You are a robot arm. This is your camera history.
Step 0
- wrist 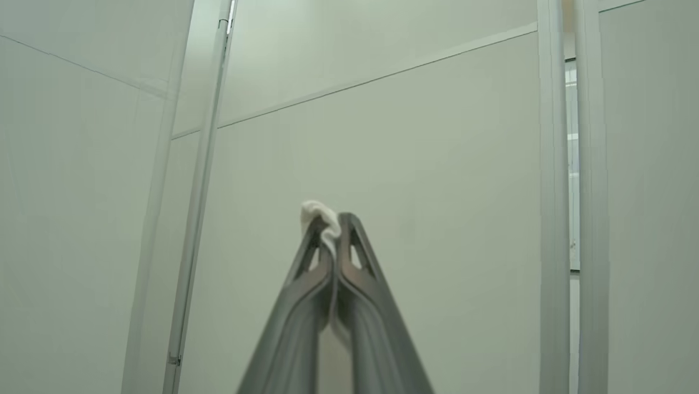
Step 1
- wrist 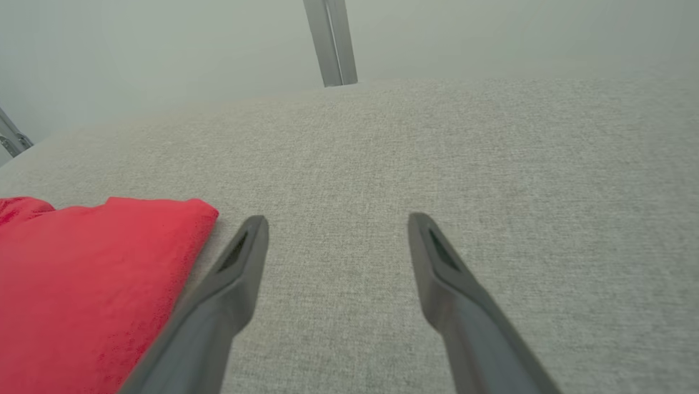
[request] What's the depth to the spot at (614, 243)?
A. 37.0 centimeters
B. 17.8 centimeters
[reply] B
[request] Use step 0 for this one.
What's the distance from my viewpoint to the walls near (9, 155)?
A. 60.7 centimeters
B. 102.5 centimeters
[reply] A
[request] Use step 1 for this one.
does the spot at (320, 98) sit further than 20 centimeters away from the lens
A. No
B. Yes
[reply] B
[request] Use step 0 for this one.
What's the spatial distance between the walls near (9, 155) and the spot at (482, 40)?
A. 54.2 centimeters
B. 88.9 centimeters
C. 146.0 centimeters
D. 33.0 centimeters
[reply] B
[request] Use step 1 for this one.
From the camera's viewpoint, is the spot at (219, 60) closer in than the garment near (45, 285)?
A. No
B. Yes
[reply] A
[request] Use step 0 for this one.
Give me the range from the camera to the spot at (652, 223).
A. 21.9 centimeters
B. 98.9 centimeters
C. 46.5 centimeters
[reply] C
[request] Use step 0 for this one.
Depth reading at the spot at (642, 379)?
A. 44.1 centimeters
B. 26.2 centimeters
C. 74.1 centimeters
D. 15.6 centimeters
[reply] A
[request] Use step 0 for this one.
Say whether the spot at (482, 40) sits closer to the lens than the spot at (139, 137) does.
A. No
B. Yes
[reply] B
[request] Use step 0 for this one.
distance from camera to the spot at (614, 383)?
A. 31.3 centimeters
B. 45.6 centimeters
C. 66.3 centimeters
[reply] B
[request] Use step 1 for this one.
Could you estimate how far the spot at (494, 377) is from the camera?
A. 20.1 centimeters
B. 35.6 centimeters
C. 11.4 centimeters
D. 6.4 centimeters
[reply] D
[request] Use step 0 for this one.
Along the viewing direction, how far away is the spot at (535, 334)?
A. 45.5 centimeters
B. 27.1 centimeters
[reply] A
